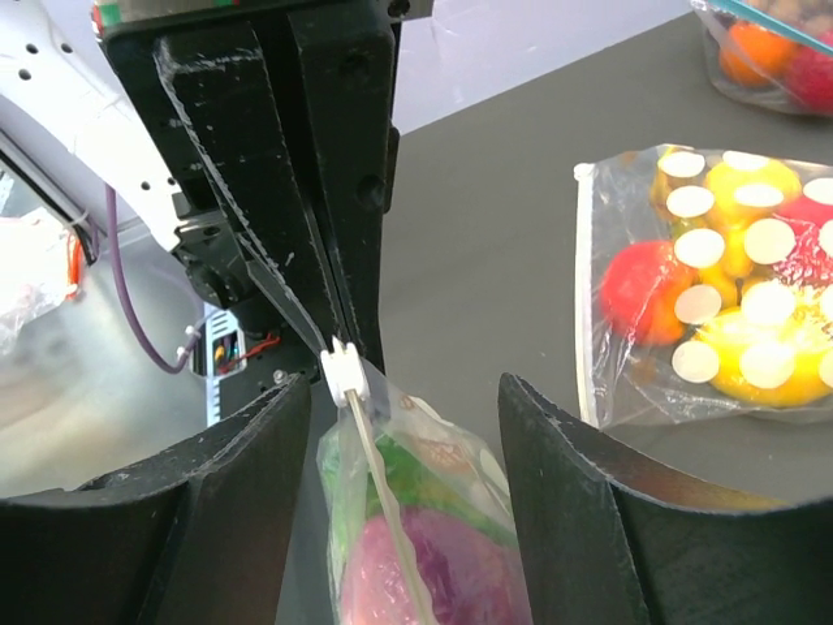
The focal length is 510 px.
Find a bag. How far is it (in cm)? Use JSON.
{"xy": [704, 246], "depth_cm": 33.8}
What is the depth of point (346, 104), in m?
0.12
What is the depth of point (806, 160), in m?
0.48
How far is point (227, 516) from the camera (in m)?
0.08
